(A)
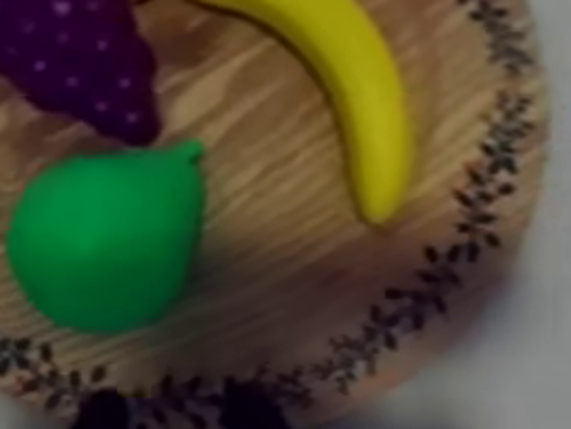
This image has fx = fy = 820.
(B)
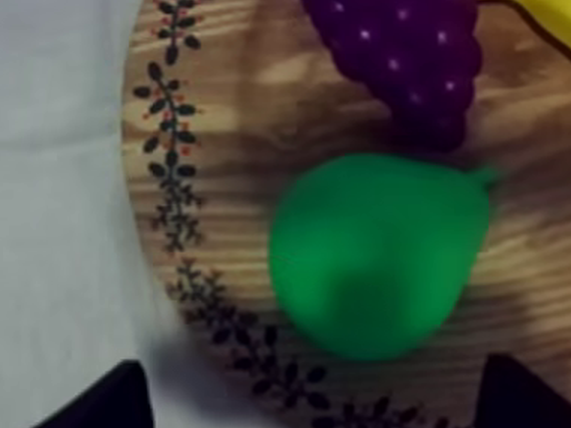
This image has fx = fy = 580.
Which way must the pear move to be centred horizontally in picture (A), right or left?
right

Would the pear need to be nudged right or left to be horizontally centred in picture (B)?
left

